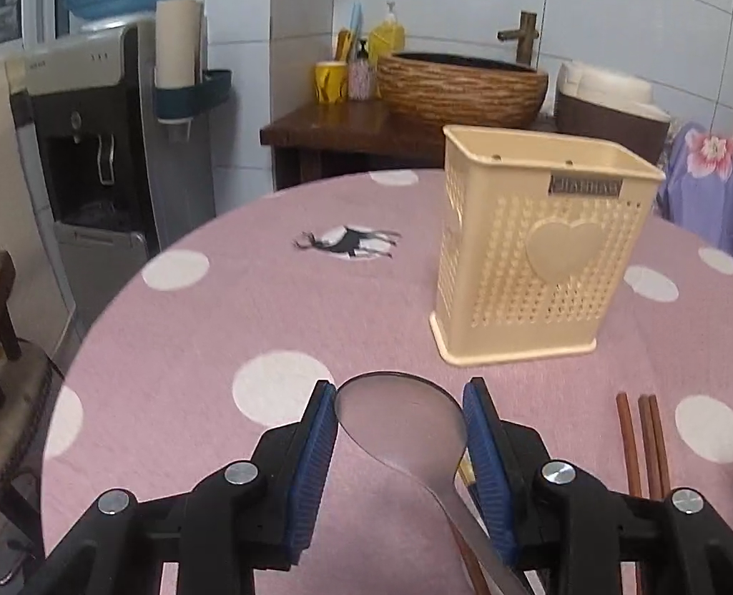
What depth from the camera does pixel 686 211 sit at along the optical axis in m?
0.67

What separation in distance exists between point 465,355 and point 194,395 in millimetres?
193

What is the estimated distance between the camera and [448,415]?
0.12 m

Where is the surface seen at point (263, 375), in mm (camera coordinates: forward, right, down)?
(299, -73, 55)

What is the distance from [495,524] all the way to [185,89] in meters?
0.81

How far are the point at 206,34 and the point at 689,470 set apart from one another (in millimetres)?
1074

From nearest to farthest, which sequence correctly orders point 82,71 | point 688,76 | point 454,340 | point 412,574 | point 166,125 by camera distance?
point 412,574, point 454,340, point 82,71, point 166,125, point 688,76

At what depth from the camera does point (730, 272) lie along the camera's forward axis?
428mm

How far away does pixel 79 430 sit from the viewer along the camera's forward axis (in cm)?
24.4

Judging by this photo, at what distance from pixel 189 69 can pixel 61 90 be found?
282 millimetres

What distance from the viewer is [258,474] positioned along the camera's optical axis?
79 mm

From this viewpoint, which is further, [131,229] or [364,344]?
[131,229]

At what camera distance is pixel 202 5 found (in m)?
0.61

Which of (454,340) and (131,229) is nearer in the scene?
(454,340)

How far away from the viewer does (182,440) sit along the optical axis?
0.25 metres

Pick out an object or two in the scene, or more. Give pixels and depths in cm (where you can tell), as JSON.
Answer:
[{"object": "water dispenser", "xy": [106, 143]}, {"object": "wooden sink stand", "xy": [352, 128], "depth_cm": 84.0}, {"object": "cream perforated utensil basket", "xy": [535, 257], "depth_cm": 25.9}, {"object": "steel spoon", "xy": [400, 422], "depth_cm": 11.8}, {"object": "pink dotted table", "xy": [228, 329], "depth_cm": 33.8}]

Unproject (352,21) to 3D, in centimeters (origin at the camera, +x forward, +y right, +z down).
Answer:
(104.5, -5.1, -76.1)

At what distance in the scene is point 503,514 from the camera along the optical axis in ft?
0.24
